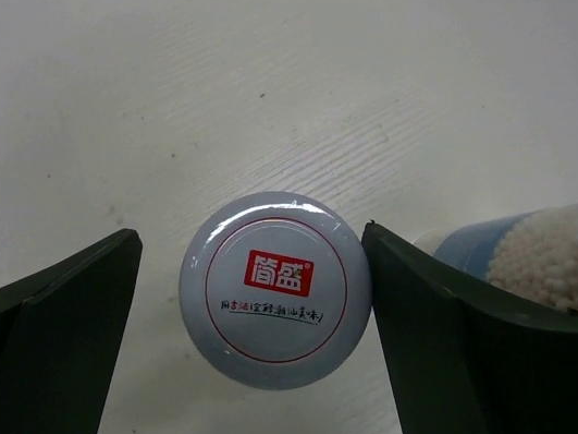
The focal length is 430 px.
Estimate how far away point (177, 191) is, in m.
0.236
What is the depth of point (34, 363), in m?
0.084
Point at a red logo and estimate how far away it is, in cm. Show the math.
Position in the image: (270, 270)
Opposite edges: (247, 267), (312, 280)
Apparent size = √((312 − 247)² + (280 − 267)²) = 66 px
Actual size ≈ 2.0 cm
Depth = focal length × actual size ÷ apparent size = 430 × 2.0 ÷ 66 = 13.0 cm
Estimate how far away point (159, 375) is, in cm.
21.7
